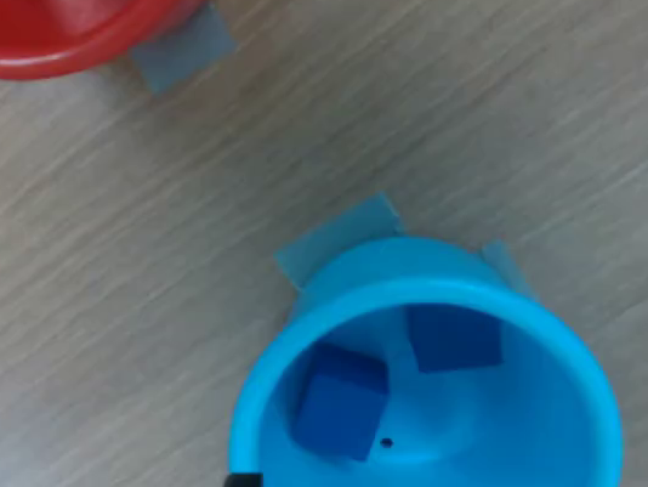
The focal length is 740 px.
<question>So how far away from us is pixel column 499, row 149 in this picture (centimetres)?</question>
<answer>24.3</answer>
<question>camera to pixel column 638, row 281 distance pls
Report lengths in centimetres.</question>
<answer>25.4</answer>
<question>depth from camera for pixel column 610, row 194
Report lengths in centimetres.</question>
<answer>24.6</answer>
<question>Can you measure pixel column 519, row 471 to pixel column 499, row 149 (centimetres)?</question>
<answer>10.1</answer>
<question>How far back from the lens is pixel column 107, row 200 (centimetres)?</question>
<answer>25.2</answer>
